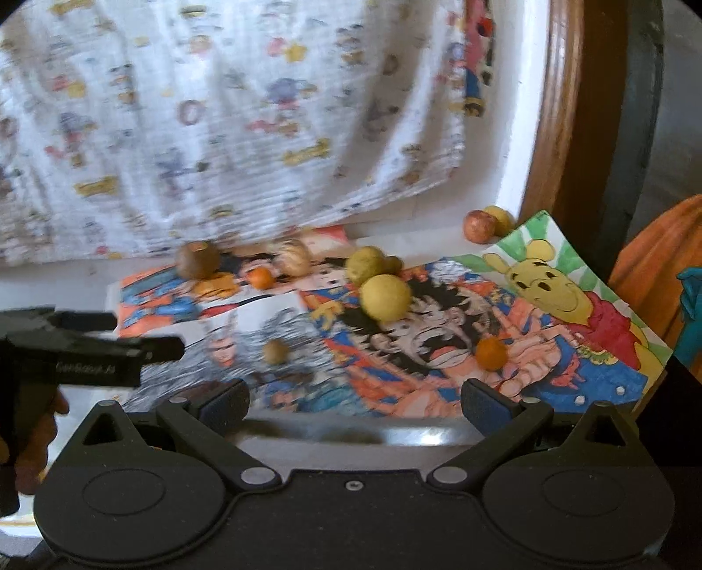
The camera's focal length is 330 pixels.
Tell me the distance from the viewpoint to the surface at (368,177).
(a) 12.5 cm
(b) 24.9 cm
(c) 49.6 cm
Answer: c
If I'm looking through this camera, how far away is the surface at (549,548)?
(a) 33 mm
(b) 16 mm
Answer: a
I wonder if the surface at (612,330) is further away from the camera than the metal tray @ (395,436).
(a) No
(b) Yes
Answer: b
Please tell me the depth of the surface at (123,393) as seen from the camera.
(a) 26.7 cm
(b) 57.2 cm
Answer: a
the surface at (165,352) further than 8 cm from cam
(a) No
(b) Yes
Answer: b
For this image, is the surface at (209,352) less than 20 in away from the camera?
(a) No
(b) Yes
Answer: b
